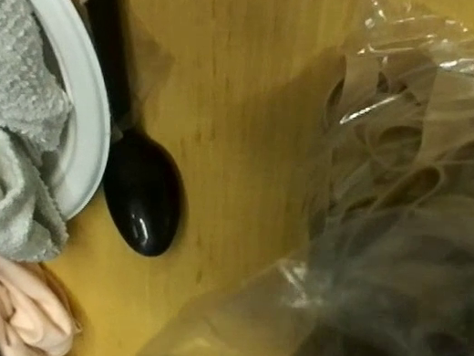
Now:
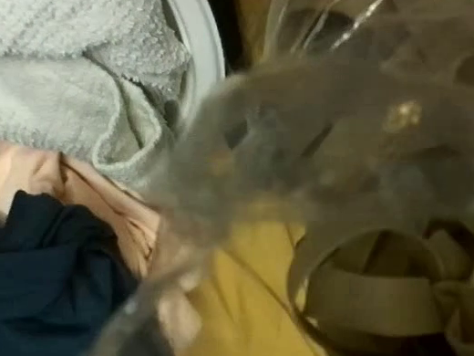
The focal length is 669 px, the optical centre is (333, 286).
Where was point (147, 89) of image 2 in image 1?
[16, 135]
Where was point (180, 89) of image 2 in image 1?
[60, 141]
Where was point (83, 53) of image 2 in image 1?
out of view
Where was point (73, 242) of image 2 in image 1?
out of view
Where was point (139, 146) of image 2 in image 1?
[1, 198]
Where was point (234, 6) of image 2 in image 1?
[125, 60]
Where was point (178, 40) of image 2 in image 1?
[59, 88]
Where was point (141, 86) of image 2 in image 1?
[9, 131]
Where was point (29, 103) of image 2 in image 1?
out of view
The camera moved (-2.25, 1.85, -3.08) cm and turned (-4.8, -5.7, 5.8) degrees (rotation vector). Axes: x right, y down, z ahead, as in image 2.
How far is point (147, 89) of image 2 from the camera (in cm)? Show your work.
Same point in image 1: (16, 135)
Lens distortion: small
With the camera's turn undone = (16, 135) rotated by (4.8, 5.7, -5.8) degrees = (73, 112)
Shift in x = 73 − 147 = -74 px
Pixels from centre = 73 − 333 = -260 px
Depth = (focal length × move right − pixels from centre × move ahead) ÷ shift = (669 × (-2.25) − (-260) × (-3.08)) ÷ (-74) = (-1505.25 − 800.8) ÷ (-74) = -2306.05 ÷ (-74) = 31.2 cm
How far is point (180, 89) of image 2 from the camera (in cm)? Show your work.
Same point in image 1: (60, 141)
Lens distortion: small
With the camera's turn undone = (60, 141) rotated by (4.8, 5.7, -5.8) degrees = (115, 112)
Shift in x = 115 − 180 = -65 px
Pixels from centre = 115 − 333 = -218 px
Depth = (focal length × move right − pixels from centre × move ahead) ÷ shift = (669 × (-2.25) − (-218) × (-3.08)) ÷ (-65) = (-1505.25 − 671.44) ÷ (-65) = -2176.69 ÷ (-65) = 33.5 cm
